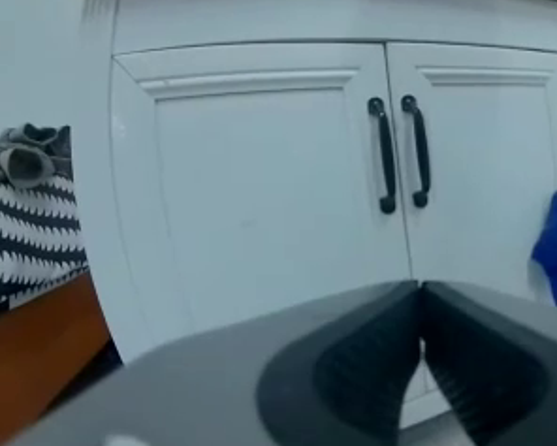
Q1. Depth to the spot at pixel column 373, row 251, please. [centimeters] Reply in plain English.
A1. Depth: 29.5cm.

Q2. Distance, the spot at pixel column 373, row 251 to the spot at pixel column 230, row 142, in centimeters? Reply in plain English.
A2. Estimated: 18.1cm.

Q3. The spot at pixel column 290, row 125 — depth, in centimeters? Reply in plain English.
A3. Estimated at 27.6cm.

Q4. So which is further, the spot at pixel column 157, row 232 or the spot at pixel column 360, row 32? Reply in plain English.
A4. It would be the spot at pixel column 157, row 232.

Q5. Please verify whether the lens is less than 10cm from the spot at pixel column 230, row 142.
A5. no

